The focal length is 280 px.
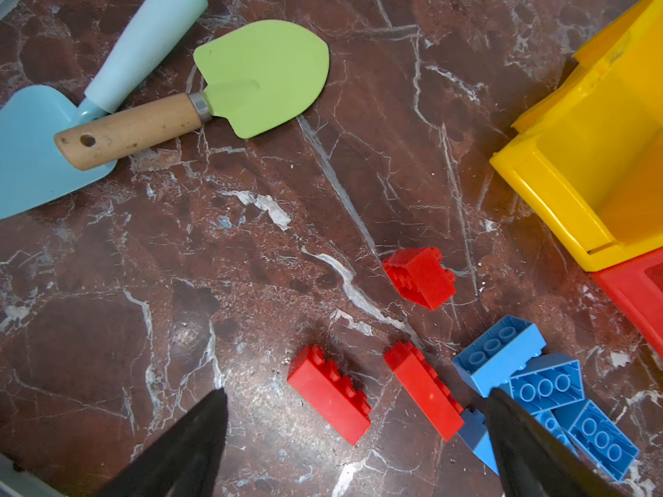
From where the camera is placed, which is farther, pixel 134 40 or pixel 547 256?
pixel 547 256

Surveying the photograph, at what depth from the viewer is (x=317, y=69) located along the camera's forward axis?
0.222m

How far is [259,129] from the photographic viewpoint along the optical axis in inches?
8.43

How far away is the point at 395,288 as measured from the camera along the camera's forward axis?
0.227m

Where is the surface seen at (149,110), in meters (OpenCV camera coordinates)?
(-0.117, -0.084, 0.193)

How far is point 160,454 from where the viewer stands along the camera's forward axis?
71 mm

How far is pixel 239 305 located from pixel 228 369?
4.6 cm

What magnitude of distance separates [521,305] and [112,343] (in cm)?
32.6

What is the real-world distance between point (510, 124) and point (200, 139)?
260 mm

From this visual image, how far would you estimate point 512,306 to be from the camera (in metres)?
0.232

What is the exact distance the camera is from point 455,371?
0.751ft

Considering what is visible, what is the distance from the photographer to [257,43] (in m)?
0.219

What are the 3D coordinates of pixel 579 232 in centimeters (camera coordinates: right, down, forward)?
(19.1, -1.2, 19.8)

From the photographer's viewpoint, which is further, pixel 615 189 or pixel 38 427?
pixel 615 189

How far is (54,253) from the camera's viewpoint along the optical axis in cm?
21.5

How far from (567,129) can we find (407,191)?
0.159 meters

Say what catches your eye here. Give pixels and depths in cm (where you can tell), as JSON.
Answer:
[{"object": "pale blue trowel", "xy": [15, 164]}, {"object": "green trowel", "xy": [264, 78], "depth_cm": 22.1}]
